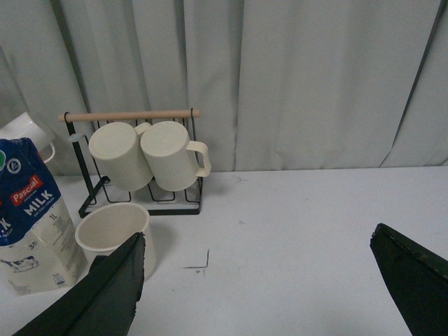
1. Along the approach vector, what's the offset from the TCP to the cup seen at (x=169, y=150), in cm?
Around 29.6 cm.
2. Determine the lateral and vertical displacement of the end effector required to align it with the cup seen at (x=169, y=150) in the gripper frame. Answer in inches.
Left: 3.6 in, then down: 4.3 in.
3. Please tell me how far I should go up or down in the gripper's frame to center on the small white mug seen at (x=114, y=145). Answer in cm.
Down: 10.6 cm.
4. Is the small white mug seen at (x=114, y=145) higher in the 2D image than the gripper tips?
Yes.
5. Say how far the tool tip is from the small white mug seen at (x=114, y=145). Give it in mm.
Around 367 mm.
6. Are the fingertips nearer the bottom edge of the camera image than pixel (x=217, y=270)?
No.
